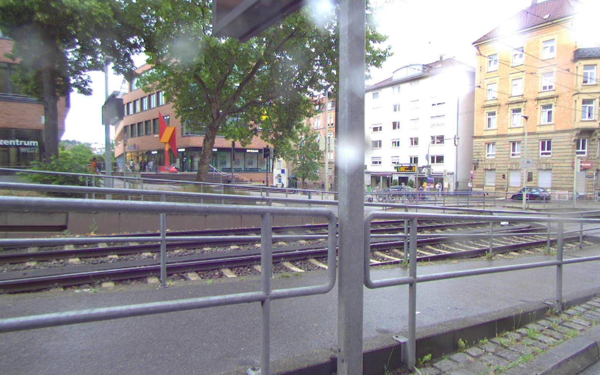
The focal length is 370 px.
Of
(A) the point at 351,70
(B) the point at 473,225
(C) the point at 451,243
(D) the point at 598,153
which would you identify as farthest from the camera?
(D) the point at 598,153

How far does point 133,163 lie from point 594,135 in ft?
193

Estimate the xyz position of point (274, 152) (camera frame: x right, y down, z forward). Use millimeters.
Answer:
(-1437, -1850, 20260)

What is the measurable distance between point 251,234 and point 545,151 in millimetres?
46107

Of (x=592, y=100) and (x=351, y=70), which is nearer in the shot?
(x=351, y=70)

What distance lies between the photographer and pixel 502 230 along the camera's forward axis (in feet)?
41.9

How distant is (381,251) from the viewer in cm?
888

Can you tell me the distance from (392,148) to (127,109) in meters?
42.4

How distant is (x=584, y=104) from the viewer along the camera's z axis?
41990 mm

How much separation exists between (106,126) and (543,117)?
157 feet

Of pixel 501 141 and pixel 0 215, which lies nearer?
pixel 0 215

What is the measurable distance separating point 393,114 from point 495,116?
1668cm

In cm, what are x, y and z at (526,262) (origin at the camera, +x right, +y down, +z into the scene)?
(408, 130, 683)

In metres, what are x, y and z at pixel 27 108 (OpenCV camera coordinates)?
(-16.64, -4.61, 21.98)

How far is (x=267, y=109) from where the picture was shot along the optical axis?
80.2ft

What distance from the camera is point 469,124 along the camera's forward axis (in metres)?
55.8

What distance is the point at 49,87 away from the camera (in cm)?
1447

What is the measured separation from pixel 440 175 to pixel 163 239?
187ft

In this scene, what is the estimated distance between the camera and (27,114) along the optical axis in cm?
2200

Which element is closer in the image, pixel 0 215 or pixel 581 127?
pixel 0 215

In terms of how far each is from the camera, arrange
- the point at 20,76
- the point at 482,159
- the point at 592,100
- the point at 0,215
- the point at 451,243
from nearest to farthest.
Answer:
the point at 0,215 < the point at 451,243 < the point at 20,76 < the point at 592,100 < the point at 482,159

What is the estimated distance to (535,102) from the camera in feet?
146

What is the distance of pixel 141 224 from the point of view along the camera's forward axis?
9.98m
